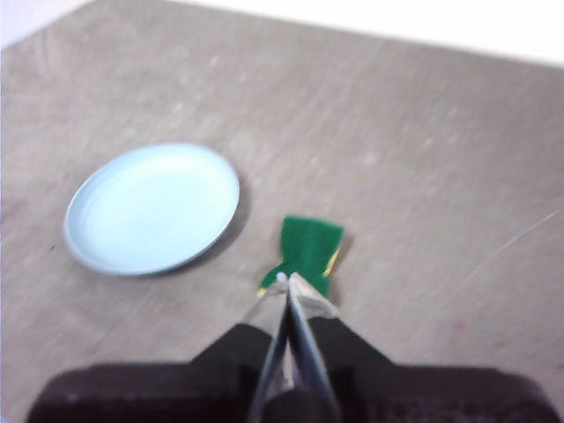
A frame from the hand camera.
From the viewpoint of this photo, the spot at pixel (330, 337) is 9 cm away.
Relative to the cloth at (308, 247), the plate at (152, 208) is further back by 9 cm.
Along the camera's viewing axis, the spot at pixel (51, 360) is 38 cm out.
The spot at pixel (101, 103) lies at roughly 66 cm from the camera.
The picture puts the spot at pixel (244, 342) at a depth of 9 cm.
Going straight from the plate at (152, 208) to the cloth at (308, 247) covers 21 cm.
